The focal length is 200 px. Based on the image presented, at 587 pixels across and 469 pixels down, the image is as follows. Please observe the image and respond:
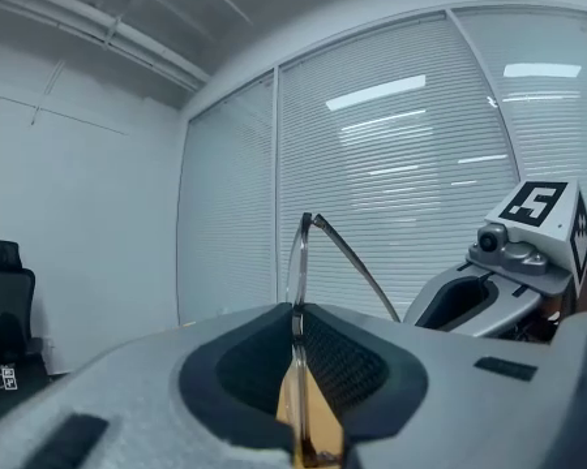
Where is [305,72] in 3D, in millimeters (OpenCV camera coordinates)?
(74, -998, 968)

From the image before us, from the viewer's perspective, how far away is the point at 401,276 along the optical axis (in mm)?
719

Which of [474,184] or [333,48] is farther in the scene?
[333,48]

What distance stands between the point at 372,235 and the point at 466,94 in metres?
0.76

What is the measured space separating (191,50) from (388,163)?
2.78m

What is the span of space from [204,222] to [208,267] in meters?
0.34

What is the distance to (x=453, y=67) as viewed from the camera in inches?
21.52

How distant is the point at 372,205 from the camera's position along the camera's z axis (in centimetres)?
78.4

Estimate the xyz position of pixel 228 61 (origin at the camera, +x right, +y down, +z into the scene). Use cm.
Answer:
(-63.3, -162.6, 139.8)

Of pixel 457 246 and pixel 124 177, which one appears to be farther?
pixel 124 177

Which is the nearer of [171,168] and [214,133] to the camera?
[214,133]

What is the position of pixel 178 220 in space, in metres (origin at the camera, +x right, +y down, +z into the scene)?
(-1.055, -0.105, 1.650)

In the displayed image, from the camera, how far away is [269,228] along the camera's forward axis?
106.0 cm

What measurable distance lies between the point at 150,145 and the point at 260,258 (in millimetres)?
1652

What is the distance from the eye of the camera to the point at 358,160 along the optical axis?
32.07 inches

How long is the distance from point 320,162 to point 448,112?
628mm

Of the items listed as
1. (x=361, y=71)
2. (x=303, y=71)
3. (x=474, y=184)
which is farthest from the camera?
(x=303, y=71)

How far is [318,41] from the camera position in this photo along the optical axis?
2.864 ft

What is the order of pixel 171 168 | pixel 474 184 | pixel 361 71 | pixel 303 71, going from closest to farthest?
pixel 474 184
pixel 361 71
pixel 303 71
pixel 171 168

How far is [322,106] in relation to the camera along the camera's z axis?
2.978ft

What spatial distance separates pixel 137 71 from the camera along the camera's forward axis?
134.6 cm

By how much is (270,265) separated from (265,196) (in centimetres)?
38.5

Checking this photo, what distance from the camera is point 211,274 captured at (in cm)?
134.0
